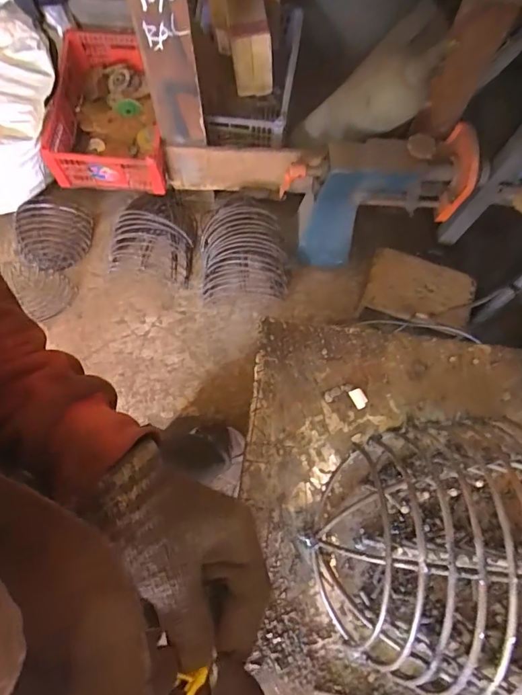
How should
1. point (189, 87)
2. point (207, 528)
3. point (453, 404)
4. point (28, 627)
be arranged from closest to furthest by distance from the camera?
point (28, 627) < point (207, 528) < point (453, 404) < point (189, 87)

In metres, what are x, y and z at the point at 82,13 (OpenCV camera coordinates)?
(-0.489, -0.916, 1.216)

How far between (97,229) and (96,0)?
24.26 inches

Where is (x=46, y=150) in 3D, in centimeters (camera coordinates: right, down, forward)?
(-56.0, -51.5, 116.2)

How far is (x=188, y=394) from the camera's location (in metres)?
1.301

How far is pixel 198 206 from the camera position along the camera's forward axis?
1.403 m

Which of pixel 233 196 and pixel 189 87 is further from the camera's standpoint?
pixel 233 196

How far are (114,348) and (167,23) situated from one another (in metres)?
0.819

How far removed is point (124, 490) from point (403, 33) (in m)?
1.192

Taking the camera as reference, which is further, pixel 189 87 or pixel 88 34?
pixel 88 34

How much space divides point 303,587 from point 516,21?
1.119 meters

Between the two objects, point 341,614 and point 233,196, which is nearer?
point 341,614

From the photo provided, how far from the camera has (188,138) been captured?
3.929 ft

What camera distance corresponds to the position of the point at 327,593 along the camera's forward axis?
0.405m

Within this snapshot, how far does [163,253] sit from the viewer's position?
131.4 cm

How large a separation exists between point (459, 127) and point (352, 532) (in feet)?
3.206

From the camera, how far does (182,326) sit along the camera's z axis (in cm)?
134.8

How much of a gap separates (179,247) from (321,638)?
113.3 centimetres

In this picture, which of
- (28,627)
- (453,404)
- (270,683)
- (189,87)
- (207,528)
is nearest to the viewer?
(28,627)

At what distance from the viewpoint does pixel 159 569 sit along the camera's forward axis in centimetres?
26.3

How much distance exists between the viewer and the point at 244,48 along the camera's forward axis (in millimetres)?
1197

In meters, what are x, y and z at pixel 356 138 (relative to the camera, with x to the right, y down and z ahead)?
(0.220, -0.484, 1.029)

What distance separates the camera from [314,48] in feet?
3.882
